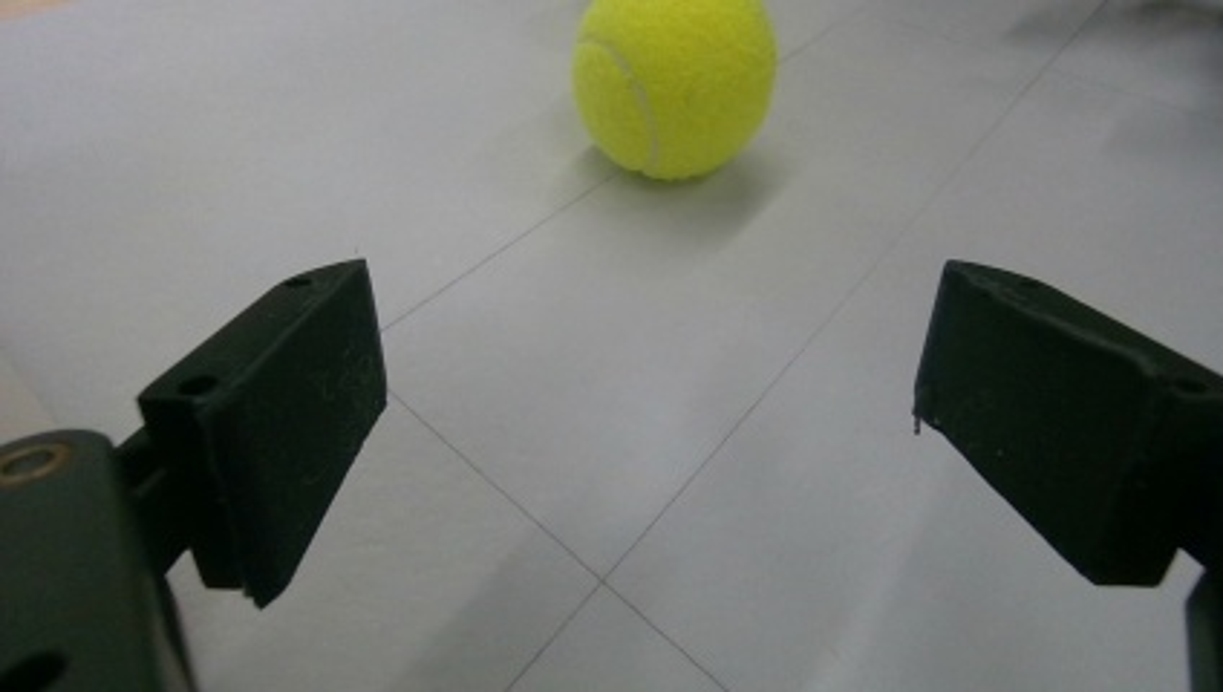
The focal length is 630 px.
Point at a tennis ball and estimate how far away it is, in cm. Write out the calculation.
Pixel: (673, 56)
Endpoints: (575, 89), (771, 89)
Size in pixels = 771 - 575 = 196 px
Real size ≈ 6.0 cm
Depth = focal length × real size / size in pixels = 630 × 6.0 / 196 = 19.3 cm
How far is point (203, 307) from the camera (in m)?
0.168
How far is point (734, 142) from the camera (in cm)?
19.8
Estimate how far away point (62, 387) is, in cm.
14.8
